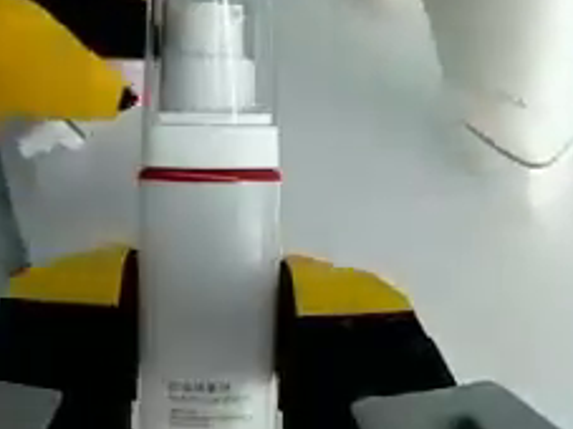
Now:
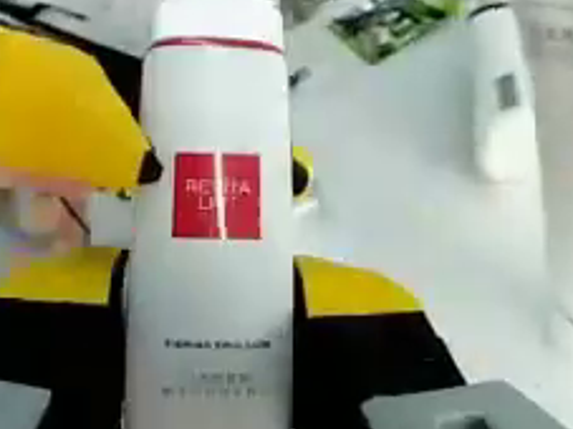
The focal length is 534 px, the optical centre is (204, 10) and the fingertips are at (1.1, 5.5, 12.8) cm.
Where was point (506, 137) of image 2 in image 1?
out of view
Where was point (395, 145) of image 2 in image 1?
out of view
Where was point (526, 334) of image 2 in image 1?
[436, 157]
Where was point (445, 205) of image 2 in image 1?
[334, 22]
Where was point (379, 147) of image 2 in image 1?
out of view
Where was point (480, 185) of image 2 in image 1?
out of view
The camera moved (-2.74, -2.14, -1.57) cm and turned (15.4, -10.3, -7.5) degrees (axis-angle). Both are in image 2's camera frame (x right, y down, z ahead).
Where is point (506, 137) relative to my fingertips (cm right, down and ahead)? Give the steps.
In image 1: out of view, so can't triangulate
Estimated depth ≈ 22.0 cm
Right of the camera ≈ 14.4 cm
Down from the camera ≈ 6.1 cm
From the fingertips = (right, down, depth) − fingertips = (14.4, 6.1, 22.0) − (1.1, 5.5, 12.8) = (13.3, 0.6, 9.2) cm
Between the fingers? no
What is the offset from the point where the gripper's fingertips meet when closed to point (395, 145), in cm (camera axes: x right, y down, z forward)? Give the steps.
In image 1: out of view, so can't triangulate
Estimated depth ≈ 30.6 cm
Right of the camera ≈ 11.7 cm
Down from the camera ≈ 8.3 cm
From the fingertips = (right, down, depth) − fingertips = (11.7, 8.3, 30.6) − (1.1, 5.5, 12.8) = (10.6, 2.8, 17.8) cm
Between the fingers? no
